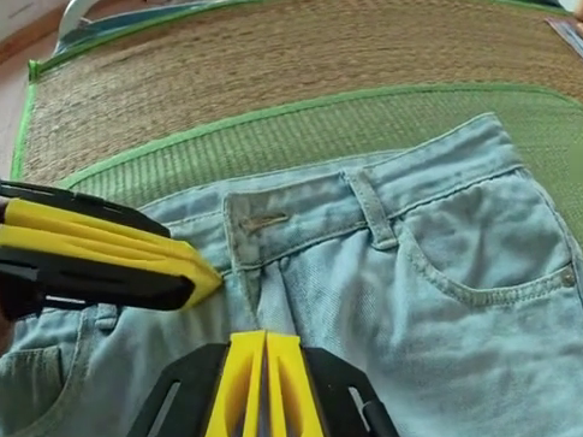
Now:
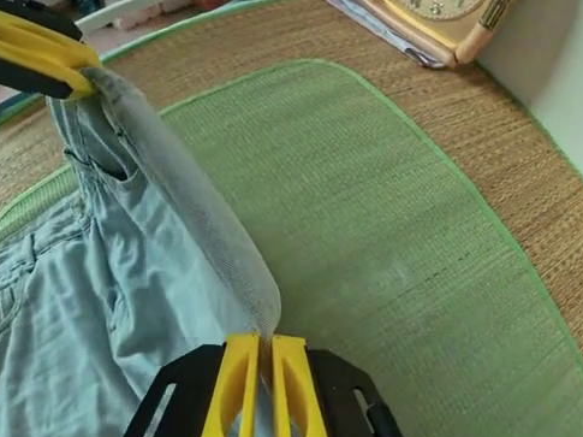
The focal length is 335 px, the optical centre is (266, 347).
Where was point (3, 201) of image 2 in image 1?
[71, 163]
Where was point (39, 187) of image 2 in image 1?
[143, 152]
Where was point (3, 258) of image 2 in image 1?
hidden
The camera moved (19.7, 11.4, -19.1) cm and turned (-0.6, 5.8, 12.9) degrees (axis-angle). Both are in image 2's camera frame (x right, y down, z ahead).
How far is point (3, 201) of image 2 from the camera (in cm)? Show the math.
Match in image 1: (71, 163)
Lens distortion: too large to triangulate
Estimated depth ≈ 43.3 cm
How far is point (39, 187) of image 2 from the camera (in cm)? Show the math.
Match in image 1: (143, 152)
Lens distortion: too large to triangulate
Estimated depth ≈ 43.4 cm
